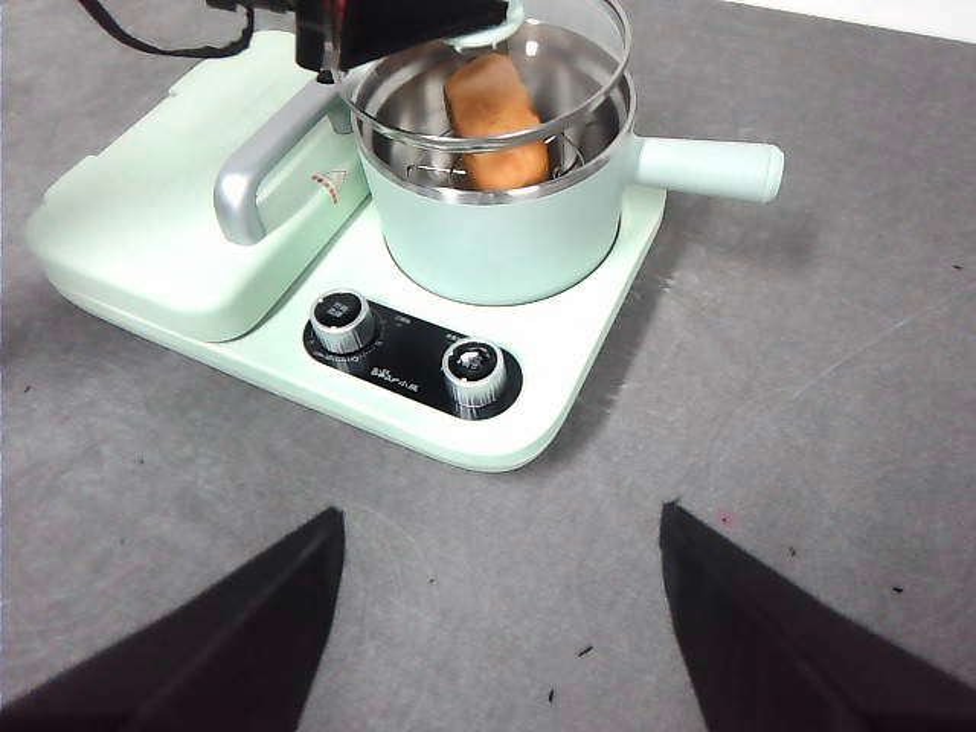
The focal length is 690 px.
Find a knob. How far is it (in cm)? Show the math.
Pixel: (343, 324)
Edge pixels: (329, 293), (356, 349)
Span in the image = sqrt((356 - 329)^2 + (349 - 293)^2) = 62 px
Actual span ≈ 3.6 cm
Distance = focal length * actual span / span in the image = 690 * 3.6 / 62 = 40.1 cm
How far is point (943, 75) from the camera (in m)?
0.600
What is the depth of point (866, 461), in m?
0.398
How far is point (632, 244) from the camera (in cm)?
43.0
